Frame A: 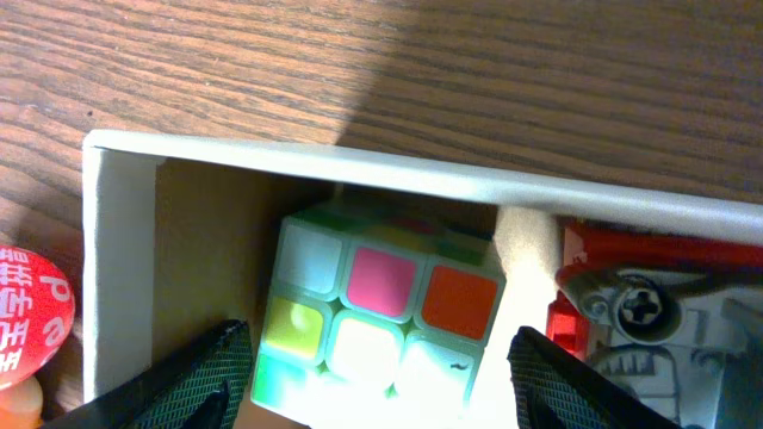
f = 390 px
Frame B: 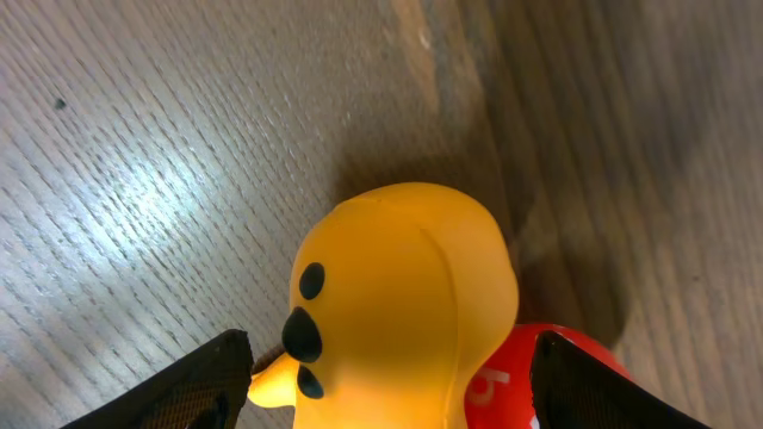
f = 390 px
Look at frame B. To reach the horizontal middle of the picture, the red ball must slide left.
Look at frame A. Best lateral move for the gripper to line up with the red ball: left.
